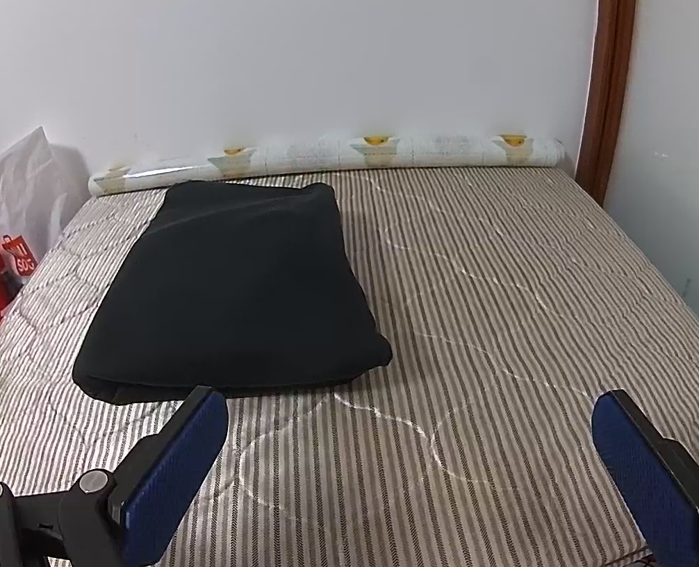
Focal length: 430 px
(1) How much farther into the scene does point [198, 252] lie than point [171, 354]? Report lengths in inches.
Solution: 2.7 in
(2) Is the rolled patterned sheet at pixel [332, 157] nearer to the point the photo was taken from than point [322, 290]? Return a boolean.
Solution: False
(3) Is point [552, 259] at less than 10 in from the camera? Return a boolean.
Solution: False
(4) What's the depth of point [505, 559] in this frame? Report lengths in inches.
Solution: 9.6 in
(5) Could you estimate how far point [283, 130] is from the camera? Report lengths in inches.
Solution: 29.8 in
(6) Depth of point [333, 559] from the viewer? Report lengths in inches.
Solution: 10.1 in
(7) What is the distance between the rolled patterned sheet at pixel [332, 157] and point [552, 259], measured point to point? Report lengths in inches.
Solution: 16.4 in
